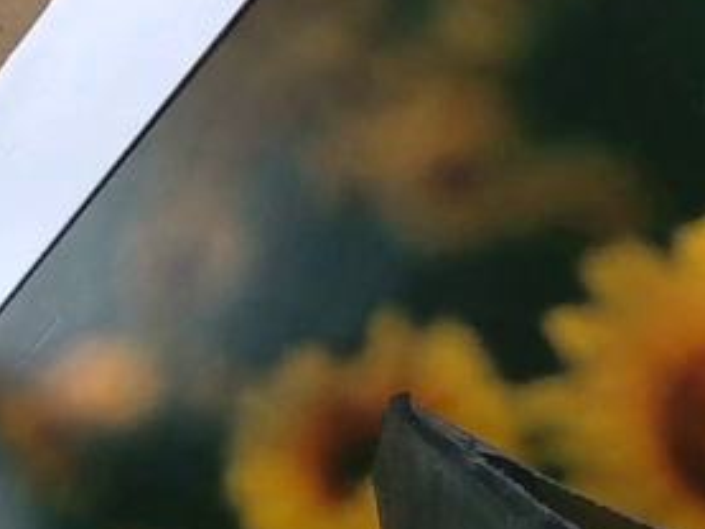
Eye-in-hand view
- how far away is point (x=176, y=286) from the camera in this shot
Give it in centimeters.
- It's 16.9 centimeters away.
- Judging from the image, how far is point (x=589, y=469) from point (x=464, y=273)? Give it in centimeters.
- About 3.2 centimeters, straight-line.
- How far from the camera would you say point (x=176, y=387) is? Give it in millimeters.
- It's 169 millimeters away.
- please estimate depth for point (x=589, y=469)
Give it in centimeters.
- Close to 16.4 centimeters.
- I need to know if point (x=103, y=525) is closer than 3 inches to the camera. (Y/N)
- N
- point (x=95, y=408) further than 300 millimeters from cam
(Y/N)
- N
